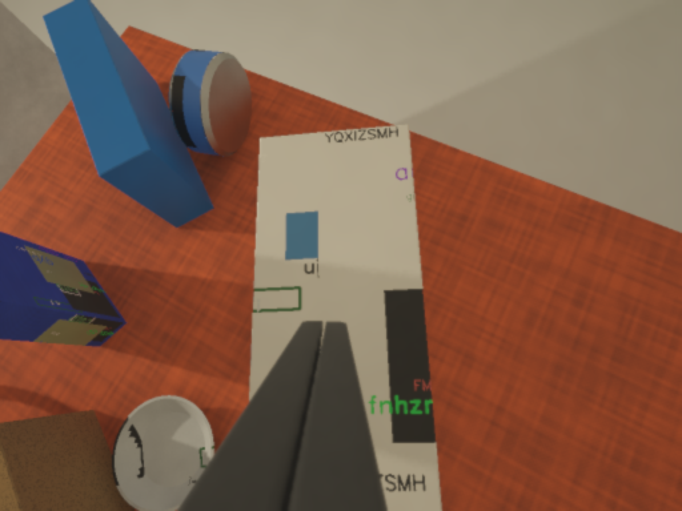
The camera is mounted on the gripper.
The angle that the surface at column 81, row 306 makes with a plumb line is 0°.
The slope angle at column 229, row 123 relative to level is 90°.
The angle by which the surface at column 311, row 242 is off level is 0°.
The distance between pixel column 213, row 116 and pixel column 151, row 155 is 6.8 cm.
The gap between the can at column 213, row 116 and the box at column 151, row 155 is 0.9 cm.
